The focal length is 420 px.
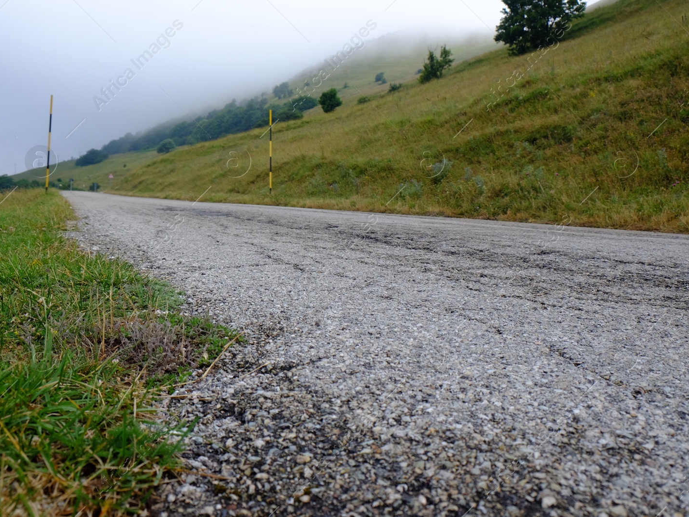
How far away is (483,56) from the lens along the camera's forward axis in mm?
33929

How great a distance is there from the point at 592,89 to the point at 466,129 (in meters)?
4.12

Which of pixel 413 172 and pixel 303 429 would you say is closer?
pixel 303 429

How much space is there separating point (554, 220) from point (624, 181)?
3013mm

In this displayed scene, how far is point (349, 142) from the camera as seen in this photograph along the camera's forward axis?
65.0ft

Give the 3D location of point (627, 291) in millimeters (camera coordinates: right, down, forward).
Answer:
(1875, 218, 2836)

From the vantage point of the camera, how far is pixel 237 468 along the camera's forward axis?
3.97ft

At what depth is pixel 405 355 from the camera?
1.86 m

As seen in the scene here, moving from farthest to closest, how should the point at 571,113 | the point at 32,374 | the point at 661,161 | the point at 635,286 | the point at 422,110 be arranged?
1. the point at 422,110
2. the point at 571,113
3. the point at 661,161
4. the point at 635,286
5. the point at 32,374

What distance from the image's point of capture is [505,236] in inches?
207

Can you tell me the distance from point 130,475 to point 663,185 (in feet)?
37.0

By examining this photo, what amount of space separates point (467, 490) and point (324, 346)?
0.97m

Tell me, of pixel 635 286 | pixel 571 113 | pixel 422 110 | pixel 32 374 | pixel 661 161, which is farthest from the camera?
pixel 422 110

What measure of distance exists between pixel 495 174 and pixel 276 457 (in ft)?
38.9

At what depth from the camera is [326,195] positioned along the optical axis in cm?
1576

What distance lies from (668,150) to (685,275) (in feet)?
29.2

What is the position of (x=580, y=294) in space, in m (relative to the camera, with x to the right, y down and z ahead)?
(1.53, 0.23, 2.77)

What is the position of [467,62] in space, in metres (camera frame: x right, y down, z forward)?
(9.77, -15.59, 33.60)

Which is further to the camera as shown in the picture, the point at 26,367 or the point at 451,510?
the point at 26,367

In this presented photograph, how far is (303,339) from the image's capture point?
2049 mm

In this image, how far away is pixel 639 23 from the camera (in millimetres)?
23025

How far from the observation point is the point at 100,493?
41.3 inches

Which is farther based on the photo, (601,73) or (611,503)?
(601,73)
